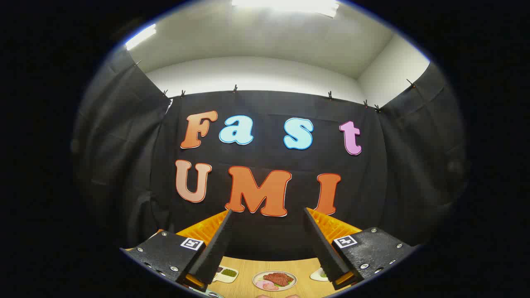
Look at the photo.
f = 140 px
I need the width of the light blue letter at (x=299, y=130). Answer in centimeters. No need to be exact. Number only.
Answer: 16
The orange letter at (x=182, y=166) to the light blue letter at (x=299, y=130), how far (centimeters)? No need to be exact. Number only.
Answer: 86
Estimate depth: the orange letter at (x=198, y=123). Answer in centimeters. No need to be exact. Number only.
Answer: 91
